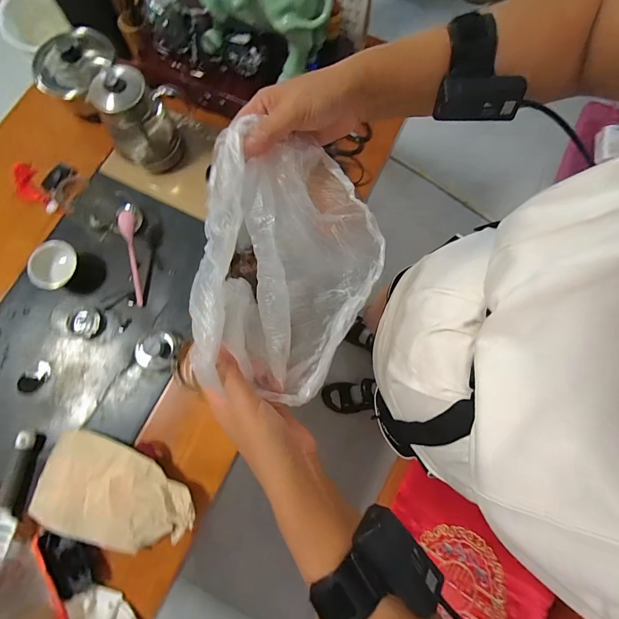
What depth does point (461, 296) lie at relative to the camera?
0.32 meters

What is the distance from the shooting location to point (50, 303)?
653mm

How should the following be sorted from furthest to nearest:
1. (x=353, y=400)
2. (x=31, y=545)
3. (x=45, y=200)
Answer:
(x=353, y=400), (x=45, y=200), (x=31, y=545)

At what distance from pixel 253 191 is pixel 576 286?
10.09 inches

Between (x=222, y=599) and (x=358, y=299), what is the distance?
4.398 feet

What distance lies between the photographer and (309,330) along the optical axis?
36.2cm

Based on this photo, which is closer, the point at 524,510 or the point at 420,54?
the point at 524,510

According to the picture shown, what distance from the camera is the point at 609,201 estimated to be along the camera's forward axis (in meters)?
0.21

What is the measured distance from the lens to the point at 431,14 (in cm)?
193.3

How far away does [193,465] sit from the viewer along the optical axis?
0.58 meters

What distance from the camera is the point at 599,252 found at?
203mm

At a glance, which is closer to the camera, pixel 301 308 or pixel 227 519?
pixel 301 308

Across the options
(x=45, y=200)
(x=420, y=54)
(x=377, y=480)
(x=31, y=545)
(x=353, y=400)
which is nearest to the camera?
(x=420, y=54)

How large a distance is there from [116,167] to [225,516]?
1.19 meters

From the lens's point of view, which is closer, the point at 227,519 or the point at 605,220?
the point at 605,220

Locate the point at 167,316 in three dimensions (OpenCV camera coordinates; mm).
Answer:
(-271, 13, 655)

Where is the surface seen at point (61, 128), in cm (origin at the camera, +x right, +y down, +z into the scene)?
(-54.7, -39.9, 75.6)

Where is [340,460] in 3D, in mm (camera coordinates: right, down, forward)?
(106, 520, 1178)

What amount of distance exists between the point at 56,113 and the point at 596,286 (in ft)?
3.28

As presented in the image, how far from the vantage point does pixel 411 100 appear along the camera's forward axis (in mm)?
327

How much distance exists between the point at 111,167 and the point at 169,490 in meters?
0.64

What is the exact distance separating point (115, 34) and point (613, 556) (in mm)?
1075

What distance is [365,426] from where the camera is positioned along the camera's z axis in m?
1.25
